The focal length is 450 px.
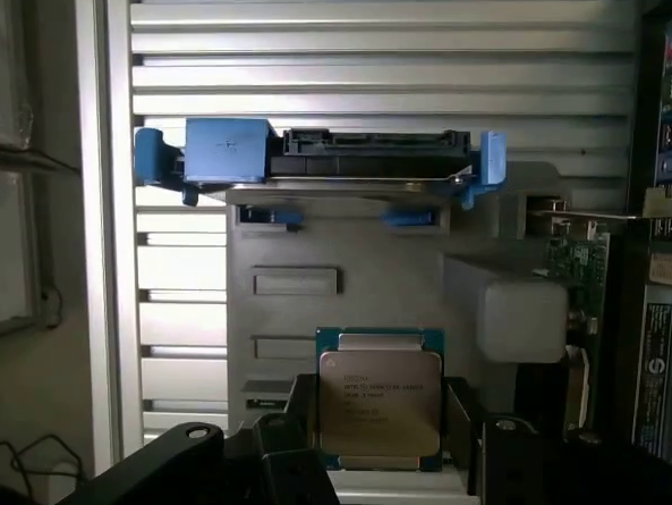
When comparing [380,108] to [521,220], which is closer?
[521,220]

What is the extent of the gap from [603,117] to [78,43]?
351mm

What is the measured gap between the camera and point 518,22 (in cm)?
28.6

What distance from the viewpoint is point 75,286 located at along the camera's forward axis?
115.7cm

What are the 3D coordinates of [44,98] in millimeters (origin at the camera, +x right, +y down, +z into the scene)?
(-723, -383, 1114)

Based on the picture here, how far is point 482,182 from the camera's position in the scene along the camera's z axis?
13.8 cm

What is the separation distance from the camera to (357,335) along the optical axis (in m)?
0.15

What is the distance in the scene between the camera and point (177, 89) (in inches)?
11.92

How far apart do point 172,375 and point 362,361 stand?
8.67 inches

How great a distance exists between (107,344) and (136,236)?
0.08 m

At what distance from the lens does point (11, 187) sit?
1.04 meters

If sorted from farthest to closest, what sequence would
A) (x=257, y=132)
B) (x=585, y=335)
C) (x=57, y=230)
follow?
(x=57, y=230)
(x=585, y=335)
(x=257, y=132)

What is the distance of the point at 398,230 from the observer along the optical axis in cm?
28.5

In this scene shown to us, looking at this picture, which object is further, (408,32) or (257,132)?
(408,32)

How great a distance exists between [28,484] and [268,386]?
1347mm

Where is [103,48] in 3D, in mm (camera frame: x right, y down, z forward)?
(-159, -140, 307)

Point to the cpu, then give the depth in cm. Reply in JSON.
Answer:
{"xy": [377, 402], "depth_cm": 13.9}

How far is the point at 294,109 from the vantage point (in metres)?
0.30
